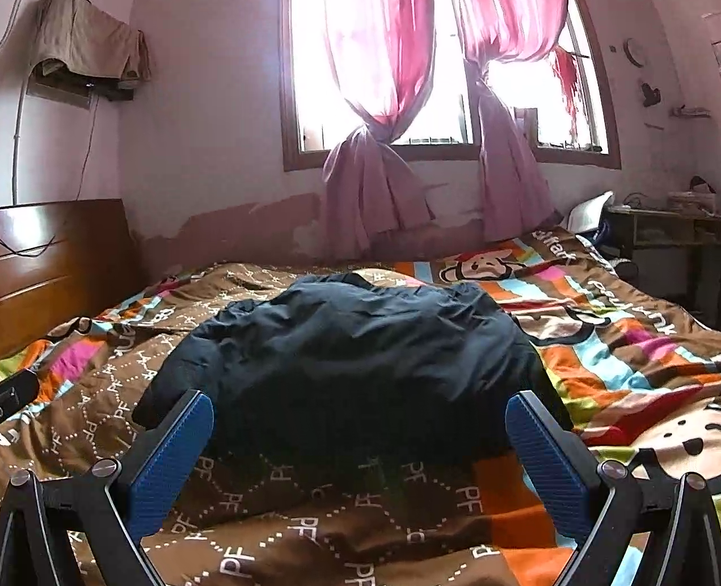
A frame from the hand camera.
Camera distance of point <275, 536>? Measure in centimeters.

Maybe 23.6 cm.

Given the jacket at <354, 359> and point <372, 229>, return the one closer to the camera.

It's the jacket at <354, 359>.

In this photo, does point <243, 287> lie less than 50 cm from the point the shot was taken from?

No.

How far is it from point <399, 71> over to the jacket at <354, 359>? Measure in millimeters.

About 1409 mm apart.

